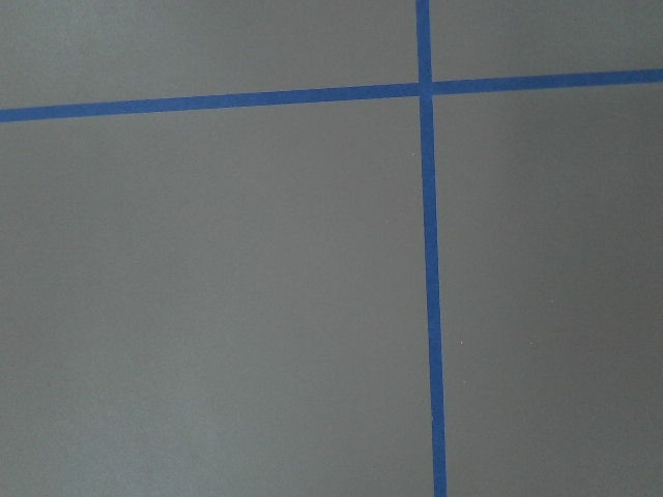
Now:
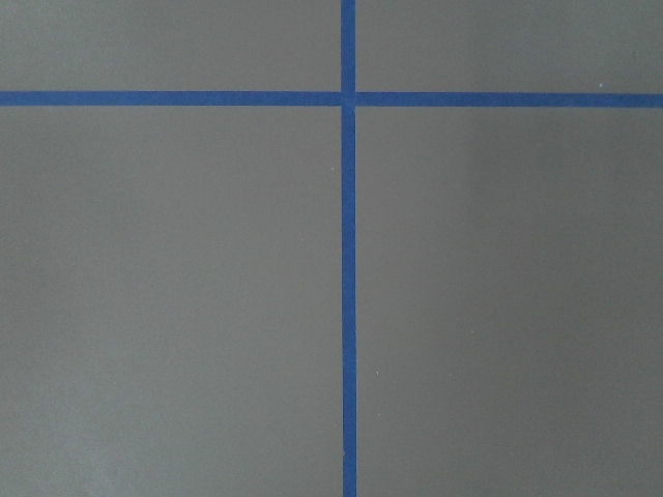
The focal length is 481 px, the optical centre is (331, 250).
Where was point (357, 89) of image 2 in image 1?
[434, 79]
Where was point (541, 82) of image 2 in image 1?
[610, 61]
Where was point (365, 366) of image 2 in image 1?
[449, 337]
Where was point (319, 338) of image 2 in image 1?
[405, 311]
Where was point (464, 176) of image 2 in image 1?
[538, 154]
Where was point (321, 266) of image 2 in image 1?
[405, 245]
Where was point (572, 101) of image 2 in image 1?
[641, 77]
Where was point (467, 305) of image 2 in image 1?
[546, 277]
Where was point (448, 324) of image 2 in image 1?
[527, 295]
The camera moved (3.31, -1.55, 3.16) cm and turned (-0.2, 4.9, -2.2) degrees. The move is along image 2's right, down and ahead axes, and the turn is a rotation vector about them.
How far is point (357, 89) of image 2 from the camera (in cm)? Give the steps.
In image 1: (434, 79)
Lens distortion: small
Corrected for the turn = (434, 79) rotated by (0.2, -4.9, 2.2) degrees = (398, 83)
Parallax in x = 398 − 357 = 41 px
Pixels from centre = 398 − 331 = 67 px
Depth = (focal length × move right − pixels from centre × move ahead) ÷ parallax = (481 × 3.31 − 67 × 3.16) ÷ 41 = (1592.11 − 211.72) ÷ 41 = 1380.39 ÷ 41 = 33.7 cm
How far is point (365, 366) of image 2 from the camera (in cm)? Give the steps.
In image 1: (449, 337)
Lens distortion: small
Corrected for the turn = (449, 337) rotated by (0.2, -4.9, 2.2) degrees = (403, 337)
Parallax in x = 403 − 365 = 38 px
Pixels from centre = 403 − 331 = 72 px
Depth = (focal length × move right − pixels from centre × move ahead) ÷ parallax = (481 × 3.31 − 72 × 3.16) ÷ 38 = (1592.11 − 227.52) ÷ 38 = 1364.59 ÷ 38 = 35.9 cm
